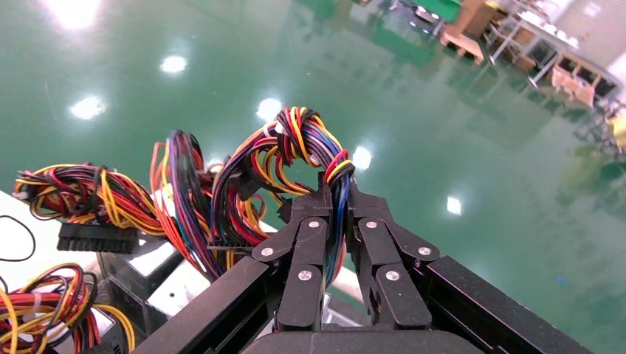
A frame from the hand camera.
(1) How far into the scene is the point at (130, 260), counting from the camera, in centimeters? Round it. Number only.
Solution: 27
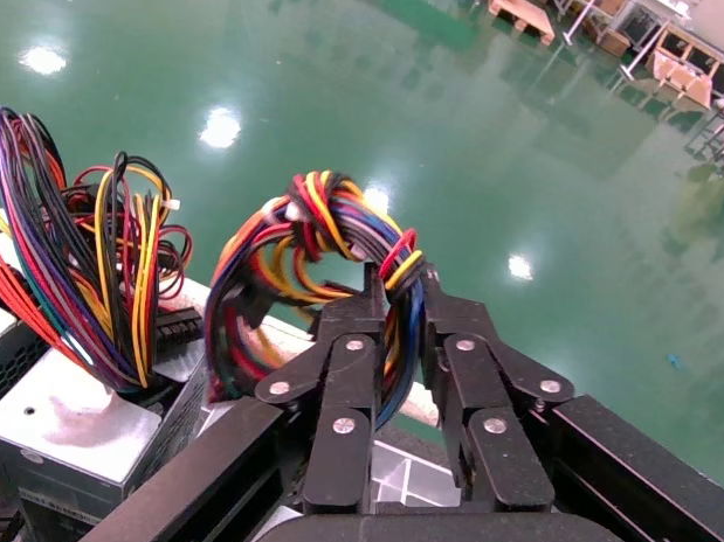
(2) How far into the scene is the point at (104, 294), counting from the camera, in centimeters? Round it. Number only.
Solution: 21
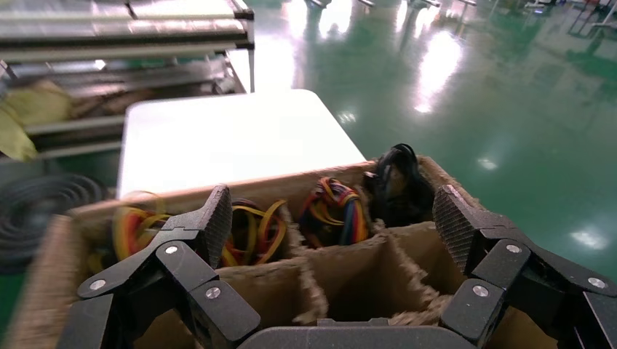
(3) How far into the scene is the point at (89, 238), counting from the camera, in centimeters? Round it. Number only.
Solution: 29
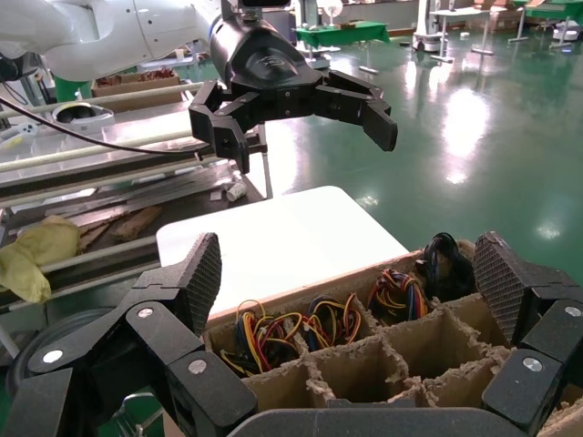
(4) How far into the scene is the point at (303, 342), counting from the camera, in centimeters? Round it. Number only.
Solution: 45
